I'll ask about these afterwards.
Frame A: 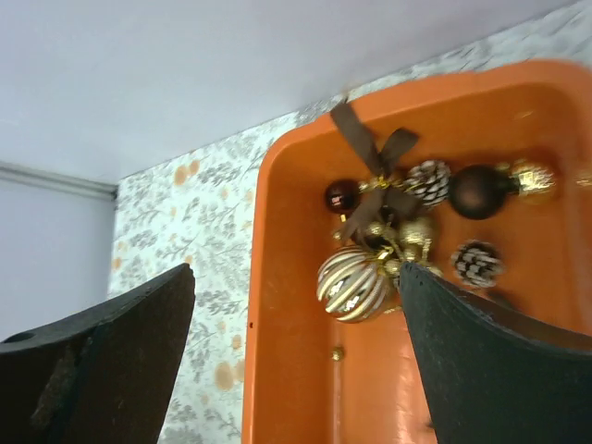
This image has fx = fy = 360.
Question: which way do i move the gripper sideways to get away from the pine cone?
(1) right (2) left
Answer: 2

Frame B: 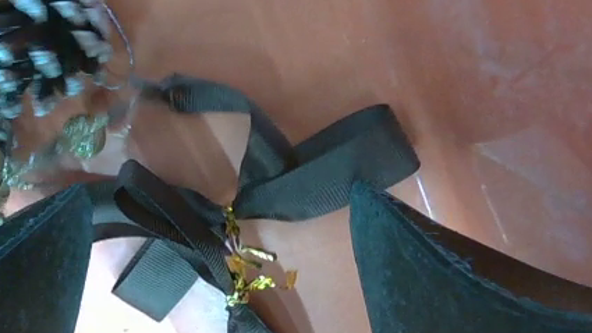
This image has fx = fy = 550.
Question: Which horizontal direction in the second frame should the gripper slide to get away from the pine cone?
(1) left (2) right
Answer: 2

